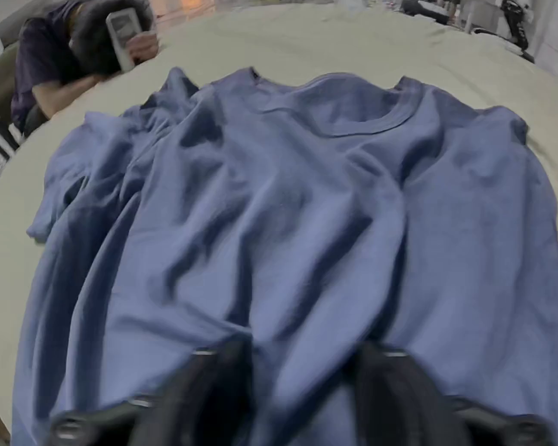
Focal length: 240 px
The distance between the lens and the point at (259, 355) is 127 millimeters.
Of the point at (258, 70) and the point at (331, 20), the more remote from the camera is the point at (331, 20).
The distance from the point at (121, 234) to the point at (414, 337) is 237 millimeters.
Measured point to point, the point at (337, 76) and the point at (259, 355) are 266 millimeters apart.
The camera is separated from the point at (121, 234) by 190 millimeters.
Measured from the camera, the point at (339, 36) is 333 millimeters away.
